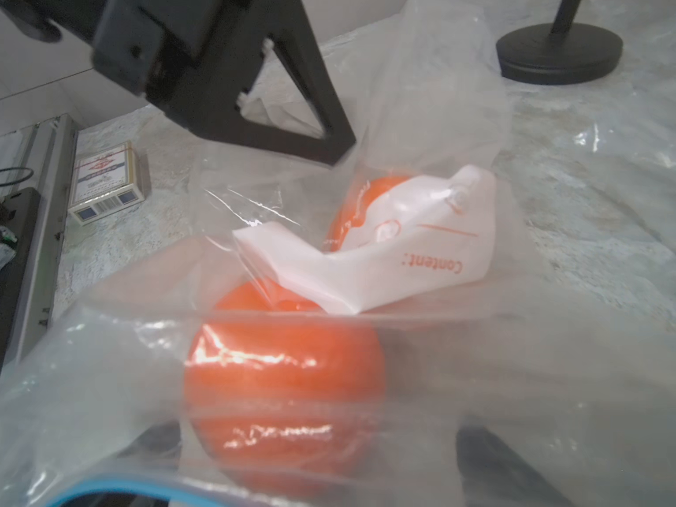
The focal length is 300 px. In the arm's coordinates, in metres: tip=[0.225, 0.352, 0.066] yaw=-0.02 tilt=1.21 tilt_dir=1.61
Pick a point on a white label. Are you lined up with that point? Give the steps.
White label: at (103, 169)
Going straight down, the gripper lands at: (339, 459)
Offset right in the picture ≈ -0.233 m
Offset up in the picture ≈ 0.236 m
Picture right, in the arm's axes = (cos(yaw), sin(yaw)) = (cos(-0.02), sin(-0.02)) = (1.000, -0.020)
Picture up, in the arm's axes = (-sin(yaw), cos(yaw)) = (0.020, 1.000)
Move = offset right · picture right + offset up · picture up = -0.233 · (1.000, -0.020) + 0.236 · (0.020, 1.000) = (-0.228, 0.241) m
Goal = tip + move = (0.225, 0.352) + (-0.228, 0.241) = (-0.003, 0.593) m
Length of the move = √((-0.228)² + 0.241²) = 0.332 m
Lined up (within 0.02 m)? 0.332 ≥ 0.02, so no
